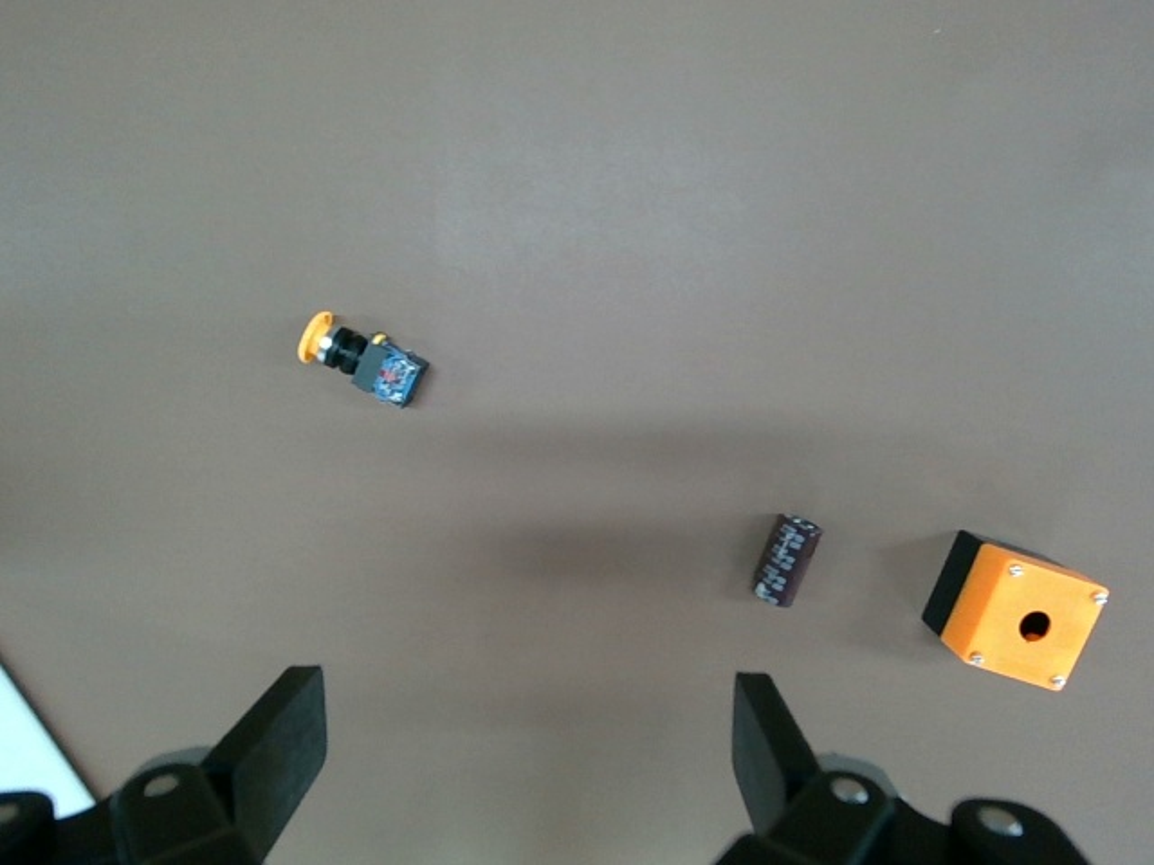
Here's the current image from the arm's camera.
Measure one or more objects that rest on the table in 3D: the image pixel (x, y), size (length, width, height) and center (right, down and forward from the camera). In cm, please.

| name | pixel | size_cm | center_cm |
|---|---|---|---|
| yellow push button switch | [1007, 610] | [8.1, 8.0, 6.2] | [30.0, 11.9, 48.3] |
| black cylindrical capacitor | [783, 564] | [6.2, 2.7, 2.9] | [14.8, 8.9, 49.9] |

